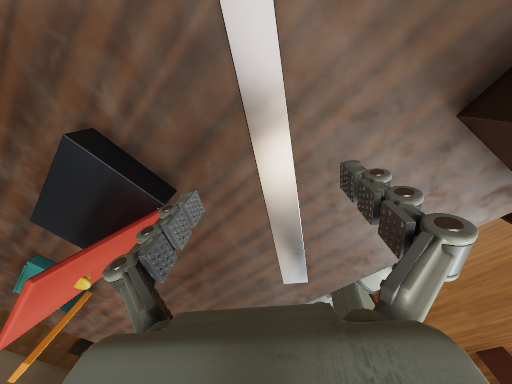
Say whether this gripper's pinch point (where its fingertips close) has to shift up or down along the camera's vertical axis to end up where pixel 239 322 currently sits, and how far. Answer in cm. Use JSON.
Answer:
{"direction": "down", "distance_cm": 3.5}

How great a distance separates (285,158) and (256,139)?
45mm

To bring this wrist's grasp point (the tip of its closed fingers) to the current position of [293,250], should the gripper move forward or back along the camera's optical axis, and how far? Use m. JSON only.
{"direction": "forward", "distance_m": 0.166}

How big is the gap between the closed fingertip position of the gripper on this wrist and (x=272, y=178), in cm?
10.3

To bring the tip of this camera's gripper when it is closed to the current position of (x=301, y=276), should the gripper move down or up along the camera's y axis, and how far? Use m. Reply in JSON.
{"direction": "down", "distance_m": 0.167}

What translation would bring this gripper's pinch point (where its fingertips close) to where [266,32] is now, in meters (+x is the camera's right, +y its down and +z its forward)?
(0.002, -0.151, 0.025)

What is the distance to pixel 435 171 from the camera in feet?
0.767

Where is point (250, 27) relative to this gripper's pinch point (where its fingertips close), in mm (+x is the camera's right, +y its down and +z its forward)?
(-14, -155, 23)

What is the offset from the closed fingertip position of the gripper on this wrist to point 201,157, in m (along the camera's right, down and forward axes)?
(-0.082, -0.044, 0.095)

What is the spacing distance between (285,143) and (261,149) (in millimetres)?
31

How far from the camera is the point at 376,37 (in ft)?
0.568

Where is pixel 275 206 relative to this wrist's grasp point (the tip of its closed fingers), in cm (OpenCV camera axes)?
(2.1, 2.5, 12.3)

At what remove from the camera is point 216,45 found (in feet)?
0.603

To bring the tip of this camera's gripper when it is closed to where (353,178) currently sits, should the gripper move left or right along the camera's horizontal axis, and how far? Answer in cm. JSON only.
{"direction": "right", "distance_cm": 5.4}

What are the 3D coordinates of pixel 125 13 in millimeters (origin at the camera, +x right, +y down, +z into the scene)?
(-128, -175, 176)

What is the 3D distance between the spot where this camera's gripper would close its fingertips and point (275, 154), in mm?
96

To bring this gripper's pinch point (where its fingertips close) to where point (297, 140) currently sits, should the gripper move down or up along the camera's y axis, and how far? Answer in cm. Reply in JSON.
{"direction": "up", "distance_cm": 6.1}

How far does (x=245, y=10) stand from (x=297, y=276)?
1.279ft

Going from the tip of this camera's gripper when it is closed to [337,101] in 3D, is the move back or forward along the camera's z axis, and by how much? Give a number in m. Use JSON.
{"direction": "forward", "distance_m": 0.052}

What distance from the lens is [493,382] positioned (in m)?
2.515
